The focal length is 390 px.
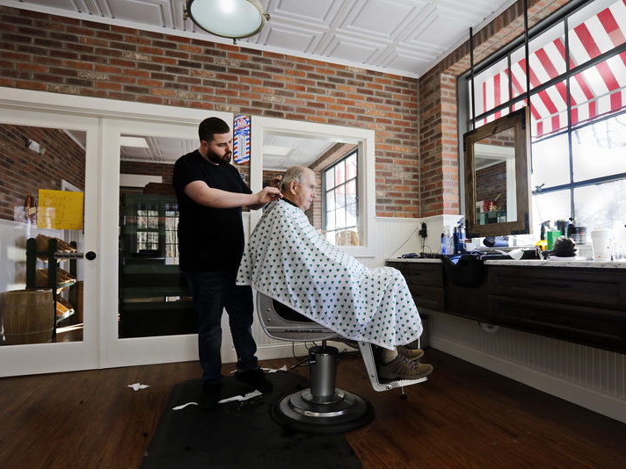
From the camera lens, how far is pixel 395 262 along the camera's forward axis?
3.54 metres

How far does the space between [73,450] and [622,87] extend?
3538mm

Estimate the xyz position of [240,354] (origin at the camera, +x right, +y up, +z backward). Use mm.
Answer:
(-460, -764, -2507)

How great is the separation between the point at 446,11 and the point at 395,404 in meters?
2.82

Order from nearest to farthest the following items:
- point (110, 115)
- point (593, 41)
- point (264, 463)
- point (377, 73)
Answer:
point (264, 463)
point (593, 41)
point (110, 115)
point (377, 73)

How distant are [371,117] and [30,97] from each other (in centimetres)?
273

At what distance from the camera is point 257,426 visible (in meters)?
1.89

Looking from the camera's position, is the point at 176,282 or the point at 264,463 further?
the point at 176,282

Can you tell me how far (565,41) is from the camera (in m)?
2.74

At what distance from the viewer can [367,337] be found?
1.84 metres

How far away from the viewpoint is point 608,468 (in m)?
1.53

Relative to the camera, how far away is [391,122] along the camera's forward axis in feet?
12.5

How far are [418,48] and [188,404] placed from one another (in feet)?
10.9

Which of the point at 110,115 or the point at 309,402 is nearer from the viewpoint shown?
the point at 309,402

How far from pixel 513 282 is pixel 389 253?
4.98ft

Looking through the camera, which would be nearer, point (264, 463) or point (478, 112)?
point (264, 463)

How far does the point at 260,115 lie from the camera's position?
336 cm

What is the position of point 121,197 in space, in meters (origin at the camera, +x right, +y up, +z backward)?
(-1.52, 0.30, -3.14)

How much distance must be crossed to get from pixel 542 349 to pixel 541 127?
1.61 m

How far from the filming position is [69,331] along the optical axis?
9.70 ft

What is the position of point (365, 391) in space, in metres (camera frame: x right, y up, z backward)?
(0.32, -0.96, -2.40)

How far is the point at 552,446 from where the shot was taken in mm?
1705

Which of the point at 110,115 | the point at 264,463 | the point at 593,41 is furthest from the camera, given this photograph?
the point at 110,115
